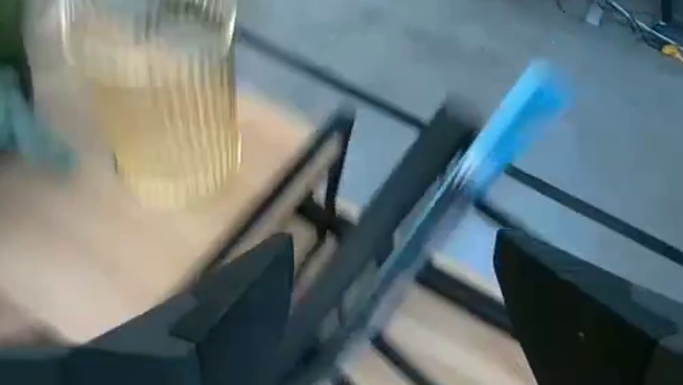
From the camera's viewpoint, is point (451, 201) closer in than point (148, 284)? yes
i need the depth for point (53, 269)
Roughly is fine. About 24 centimetres from the camera.
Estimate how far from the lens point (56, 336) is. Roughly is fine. The camera is 22 centimetres from point (56, 336).
